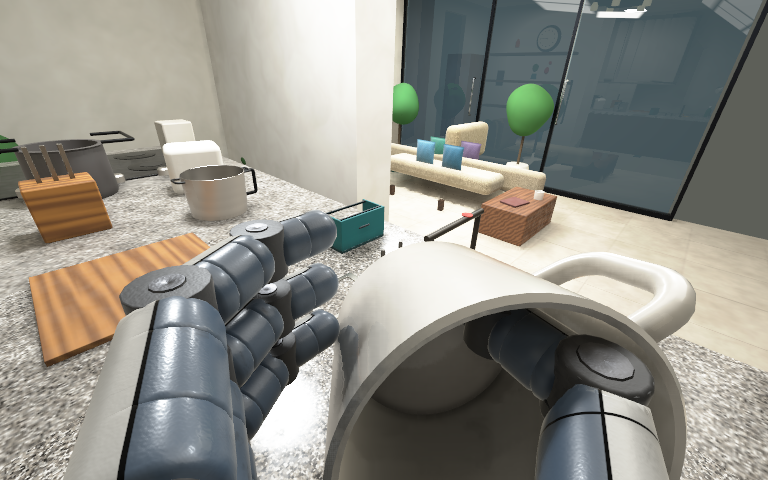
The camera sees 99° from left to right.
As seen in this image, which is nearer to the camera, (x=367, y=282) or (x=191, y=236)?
(x=367, y=282)

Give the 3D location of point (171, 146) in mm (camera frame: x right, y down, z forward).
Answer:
(-1155, -508, 1781)

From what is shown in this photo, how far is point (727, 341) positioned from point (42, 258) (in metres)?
3.786

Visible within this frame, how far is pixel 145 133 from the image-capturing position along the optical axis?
3.670 metres

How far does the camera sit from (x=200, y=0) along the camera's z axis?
3621 mm

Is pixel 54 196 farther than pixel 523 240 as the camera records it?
No

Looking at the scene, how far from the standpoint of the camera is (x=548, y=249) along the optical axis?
11.043 feet

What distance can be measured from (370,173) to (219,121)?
100.94 inches

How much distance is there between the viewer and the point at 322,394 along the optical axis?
28.64 inches

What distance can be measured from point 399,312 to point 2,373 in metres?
1.138

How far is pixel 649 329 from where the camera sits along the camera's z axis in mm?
104

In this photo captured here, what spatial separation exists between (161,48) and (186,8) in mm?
524

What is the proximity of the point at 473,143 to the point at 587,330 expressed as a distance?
15.707 feet

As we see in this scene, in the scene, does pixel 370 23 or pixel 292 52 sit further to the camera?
pixel 292 52

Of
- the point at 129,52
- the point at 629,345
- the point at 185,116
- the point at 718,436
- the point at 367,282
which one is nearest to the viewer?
the point at 629,345

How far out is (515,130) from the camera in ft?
15.277

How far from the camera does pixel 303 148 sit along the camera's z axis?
315.4 centimetres

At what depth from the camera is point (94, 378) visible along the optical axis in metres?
0.749

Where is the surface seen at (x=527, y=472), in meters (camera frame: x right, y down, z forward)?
(0.061, 0.099, 0.140)

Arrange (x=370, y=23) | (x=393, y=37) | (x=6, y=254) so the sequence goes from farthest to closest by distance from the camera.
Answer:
(x=393, y=37), (x=370, y=23), (x=6, y=254)

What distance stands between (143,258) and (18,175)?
173.8cm

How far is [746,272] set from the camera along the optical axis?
10.023 ft

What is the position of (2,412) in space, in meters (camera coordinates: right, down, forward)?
(-0.781, 0.353, 0.671)
